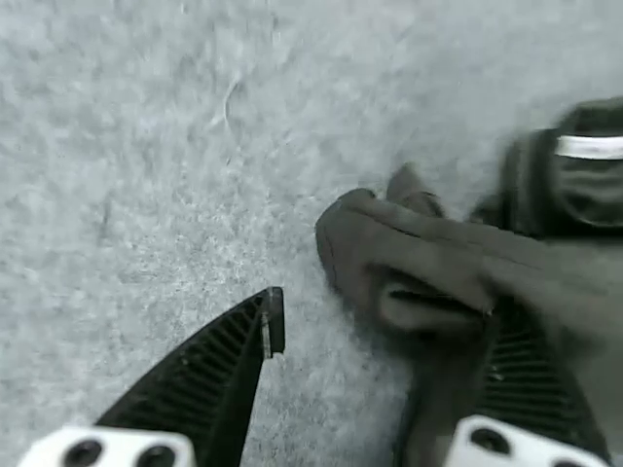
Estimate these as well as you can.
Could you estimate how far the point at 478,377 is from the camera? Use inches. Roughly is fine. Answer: About 3 in
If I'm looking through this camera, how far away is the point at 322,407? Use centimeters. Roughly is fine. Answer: About 20 cm
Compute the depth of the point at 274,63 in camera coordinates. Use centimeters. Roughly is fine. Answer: About 20 cm
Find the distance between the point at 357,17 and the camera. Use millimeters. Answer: About 210 mm
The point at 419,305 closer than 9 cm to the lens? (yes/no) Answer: No
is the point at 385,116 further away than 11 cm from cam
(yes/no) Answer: Yes
